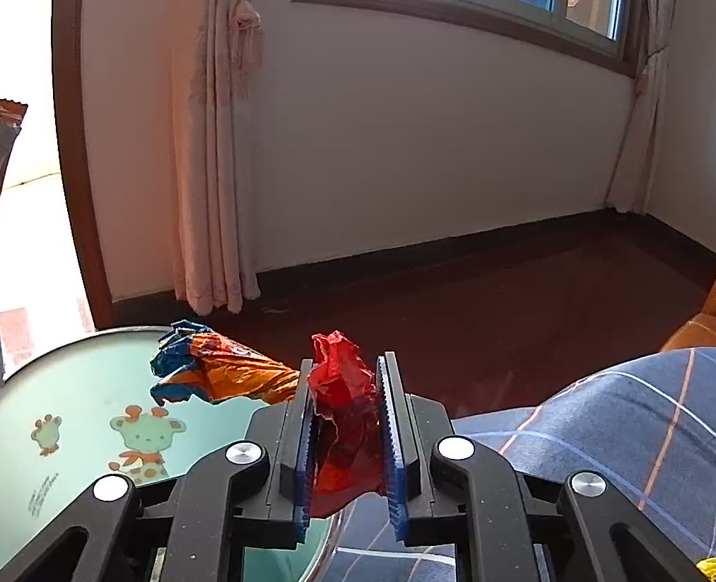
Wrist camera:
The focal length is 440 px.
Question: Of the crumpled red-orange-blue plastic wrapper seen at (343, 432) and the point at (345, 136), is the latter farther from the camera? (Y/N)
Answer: Y

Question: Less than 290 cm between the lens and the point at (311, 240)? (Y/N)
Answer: Y

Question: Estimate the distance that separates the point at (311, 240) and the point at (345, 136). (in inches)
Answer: Around 12.7 in.

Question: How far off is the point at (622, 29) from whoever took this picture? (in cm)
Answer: It's roughly 160.3 cm from the lens.

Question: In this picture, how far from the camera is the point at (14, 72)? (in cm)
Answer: I'd estimate 144.1 cm.

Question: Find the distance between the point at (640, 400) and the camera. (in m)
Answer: 0.235 m or so.

